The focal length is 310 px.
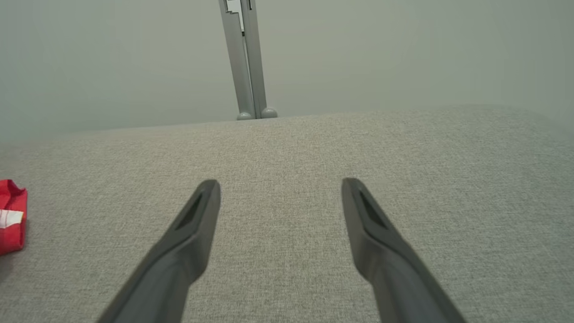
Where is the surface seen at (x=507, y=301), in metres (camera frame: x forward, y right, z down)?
(0.182, 0.129, 0.082)

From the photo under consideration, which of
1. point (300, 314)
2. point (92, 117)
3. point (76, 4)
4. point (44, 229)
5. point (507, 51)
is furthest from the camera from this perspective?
point (92, 117)

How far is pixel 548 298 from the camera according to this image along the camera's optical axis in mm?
182

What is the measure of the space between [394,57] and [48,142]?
656 mm

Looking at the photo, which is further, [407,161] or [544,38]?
[544,38]

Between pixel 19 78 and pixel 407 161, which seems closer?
pixel 407 161

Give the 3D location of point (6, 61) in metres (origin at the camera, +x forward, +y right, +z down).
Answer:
(0.660, -0.649, -0.234)

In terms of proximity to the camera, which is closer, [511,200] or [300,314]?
[300,314]

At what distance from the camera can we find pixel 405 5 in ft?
2.032

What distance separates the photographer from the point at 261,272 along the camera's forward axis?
20.4 centimetres

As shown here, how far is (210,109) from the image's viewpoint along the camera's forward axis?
0.734m

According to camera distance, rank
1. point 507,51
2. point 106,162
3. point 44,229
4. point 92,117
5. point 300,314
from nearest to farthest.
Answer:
point 300,314 → point 44,229 → point 106,162 → point 507,51 → point 92,117

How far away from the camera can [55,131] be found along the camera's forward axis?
0.759m

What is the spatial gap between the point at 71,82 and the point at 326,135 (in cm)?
66.1

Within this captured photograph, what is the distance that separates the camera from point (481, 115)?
15.53 inches

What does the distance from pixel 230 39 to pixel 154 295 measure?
2.174ft

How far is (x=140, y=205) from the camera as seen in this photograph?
0.266 m

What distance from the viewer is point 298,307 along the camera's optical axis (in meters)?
0.184

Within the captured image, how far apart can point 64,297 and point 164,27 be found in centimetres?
58.4

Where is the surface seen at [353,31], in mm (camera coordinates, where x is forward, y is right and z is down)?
(647, 138, -270)

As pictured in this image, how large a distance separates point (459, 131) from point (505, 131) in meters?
0.050

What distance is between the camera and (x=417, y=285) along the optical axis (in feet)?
0.222
